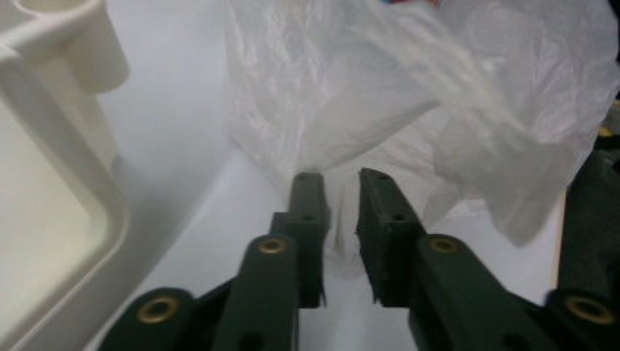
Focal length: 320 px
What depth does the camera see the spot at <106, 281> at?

12.2 cm

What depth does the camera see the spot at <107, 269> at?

12.4 cm

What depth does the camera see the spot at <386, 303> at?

8.0 cm

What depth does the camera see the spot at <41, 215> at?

12.9 cm

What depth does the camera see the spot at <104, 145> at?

13.8 cm

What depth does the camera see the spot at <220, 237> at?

13.7 cm

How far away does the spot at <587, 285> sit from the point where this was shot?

21.8 cm

